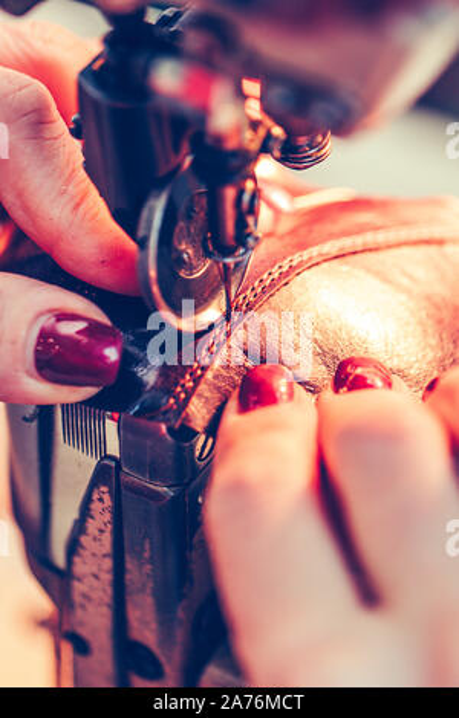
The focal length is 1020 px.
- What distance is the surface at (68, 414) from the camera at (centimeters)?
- Roughly 21.0 centimeters from the viewpoint.
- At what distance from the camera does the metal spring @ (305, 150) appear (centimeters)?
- That's 19.7 centimeters.
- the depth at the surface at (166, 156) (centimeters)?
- Its depth is about 17.1 centimeters.
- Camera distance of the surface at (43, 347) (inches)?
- Looks like 7.8 inches.
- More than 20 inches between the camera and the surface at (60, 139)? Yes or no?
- no
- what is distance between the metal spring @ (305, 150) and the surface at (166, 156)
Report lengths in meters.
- ~0.037 meters
